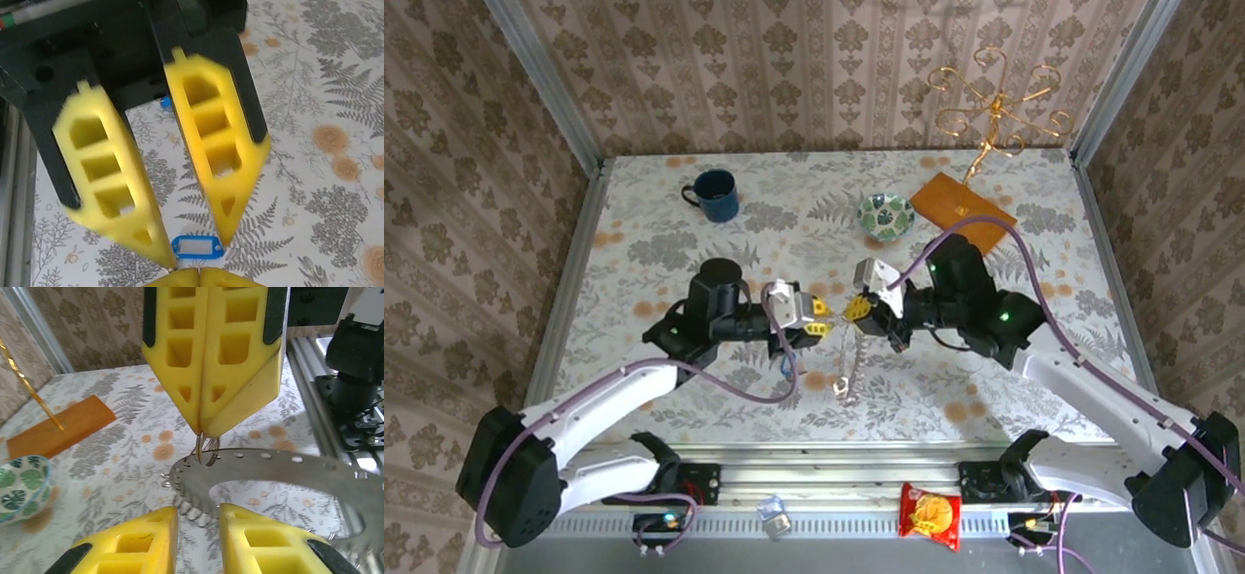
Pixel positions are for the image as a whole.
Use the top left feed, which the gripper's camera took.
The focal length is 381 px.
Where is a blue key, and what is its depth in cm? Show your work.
Location: (197, 246)
Edge pixels: (197, 236), (198, 260)
Size in the image = sqrt((198 - 197)^2 + (260 - 236)^2) = 24 px
True size: about 2.2 cm
Depth = focal length * true size / size in the image = 381 * 2.2 / 24 = 34.9 cm
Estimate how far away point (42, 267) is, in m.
0.336
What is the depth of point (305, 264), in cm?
33.6
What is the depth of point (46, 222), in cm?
36.4
